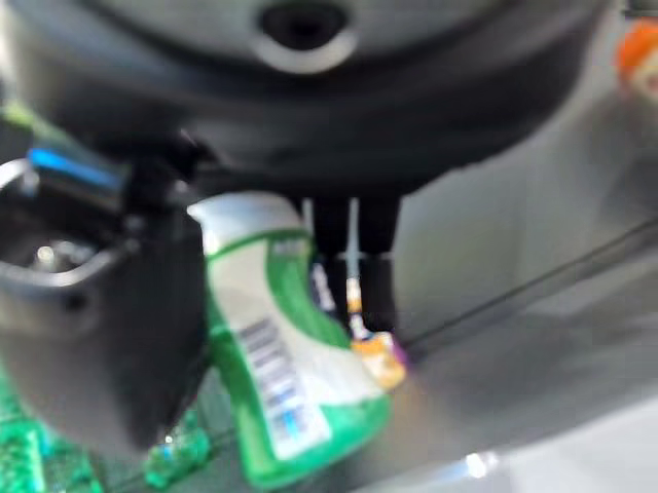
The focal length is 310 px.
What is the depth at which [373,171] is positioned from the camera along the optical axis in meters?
0.073

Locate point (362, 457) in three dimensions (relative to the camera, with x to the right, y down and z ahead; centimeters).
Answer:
(1.0, 5.7, 8.9)

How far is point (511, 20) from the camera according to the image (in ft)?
0.149

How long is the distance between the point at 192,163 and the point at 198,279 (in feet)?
0.087

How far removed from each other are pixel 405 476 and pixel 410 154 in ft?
0.225

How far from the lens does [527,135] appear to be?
0.217 feet

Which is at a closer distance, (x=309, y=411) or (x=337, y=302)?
(x=309, y=411)

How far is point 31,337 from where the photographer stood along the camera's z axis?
0.054 m

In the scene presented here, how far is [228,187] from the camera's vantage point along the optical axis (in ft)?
0.270

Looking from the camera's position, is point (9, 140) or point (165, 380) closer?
point (165, 380)

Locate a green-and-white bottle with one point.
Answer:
(278, 338)

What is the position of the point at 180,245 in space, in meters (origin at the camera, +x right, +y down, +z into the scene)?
(-0.031, -0.002, 0.065)

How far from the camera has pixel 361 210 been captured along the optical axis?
0.114 metres

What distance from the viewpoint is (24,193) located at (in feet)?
0.179

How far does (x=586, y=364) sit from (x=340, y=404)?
62 millimetres

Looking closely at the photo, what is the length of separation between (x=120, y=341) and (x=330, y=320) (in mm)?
51

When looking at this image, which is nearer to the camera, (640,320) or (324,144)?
(324,144)

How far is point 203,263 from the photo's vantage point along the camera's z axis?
74 mm
